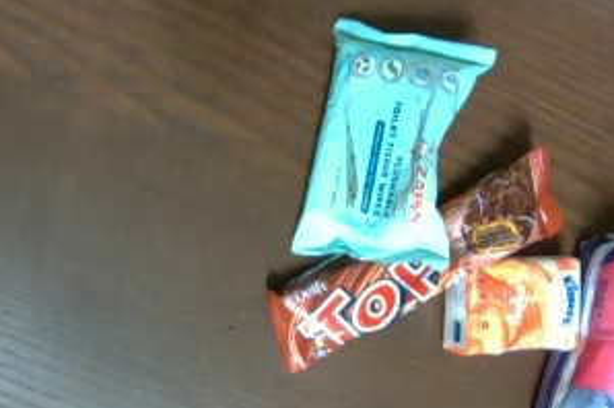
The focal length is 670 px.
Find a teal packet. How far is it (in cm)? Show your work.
Pixel: (404, 75)
Edge pixels: (370, 260), (416, 36)
Span in pixels = √((416 − 370)² + (260 − 36)²) = 229 px
True span ≈ 12.1 cm
Depth = focal length × true span / span in pixels = 670 × 12.1 / 229 = 35.4 cm
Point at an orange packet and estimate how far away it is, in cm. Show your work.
Pixel: (509, 297)
Edge pixels: (446, 307), (580, 307)
Span in pixels = 580 − 446 = 134 px
True span ≈ 7.4 cm
Depth = focal length × true span / span in pixels = 670 × 7.4 / 134 = 37.0 cm
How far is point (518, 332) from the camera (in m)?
0.375
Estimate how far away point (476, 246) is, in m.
0.361
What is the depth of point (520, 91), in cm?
39.7
